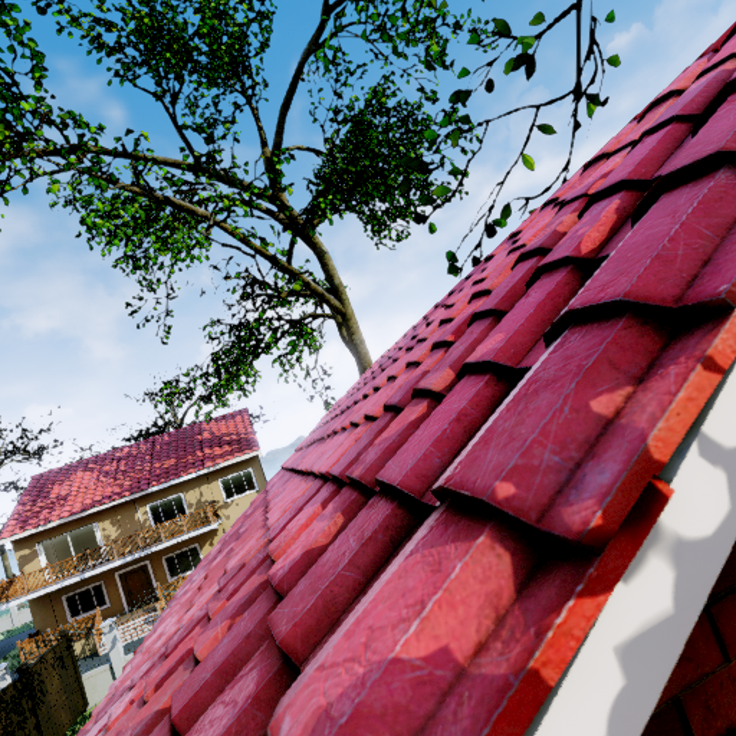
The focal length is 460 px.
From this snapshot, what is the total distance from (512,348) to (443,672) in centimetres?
98

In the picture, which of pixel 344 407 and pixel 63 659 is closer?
pixel 344 407

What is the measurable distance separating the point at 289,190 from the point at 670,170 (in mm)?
13875

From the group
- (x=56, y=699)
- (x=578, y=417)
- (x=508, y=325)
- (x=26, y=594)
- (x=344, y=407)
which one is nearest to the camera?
(x=578, y=417)

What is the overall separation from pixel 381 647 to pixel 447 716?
0.14m

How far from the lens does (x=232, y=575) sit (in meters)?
3.14

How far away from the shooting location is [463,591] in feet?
2.27

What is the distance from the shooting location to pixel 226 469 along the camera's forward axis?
27.3 m

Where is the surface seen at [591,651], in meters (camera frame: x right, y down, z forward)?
(0.29, 0.37, 0.59)

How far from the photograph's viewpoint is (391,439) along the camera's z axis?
1.88 meters

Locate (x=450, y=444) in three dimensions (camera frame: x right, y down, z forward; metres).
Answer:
(0.24, 0.22, 1.30)

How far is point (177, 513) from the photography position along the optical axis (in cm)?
2630

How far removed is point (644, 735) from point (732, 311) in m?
0.84

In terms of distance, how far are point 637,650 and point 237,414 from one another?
108ft

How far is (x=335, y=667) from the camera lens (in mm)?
732

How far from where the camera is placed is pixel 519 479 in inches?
29.5

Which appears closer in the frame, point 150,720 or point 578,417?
point 578,417

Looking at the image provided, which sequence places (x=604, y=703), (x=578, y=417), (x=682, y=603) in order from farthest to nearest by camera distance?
1. (x=578, y=417)
2. (x=682, y=603)
3. (x=604, y=703)

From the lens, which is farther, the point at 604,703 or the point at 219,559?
the point at 219,559

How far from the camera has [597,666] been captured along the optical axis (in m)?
0.58

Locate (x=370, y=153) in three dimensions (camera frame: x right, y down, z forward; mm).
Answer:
(122, -8236, 17915)

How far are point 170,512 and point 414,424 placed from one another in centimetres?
2804

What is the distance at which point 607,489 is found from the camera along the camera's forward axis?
0.64 metres
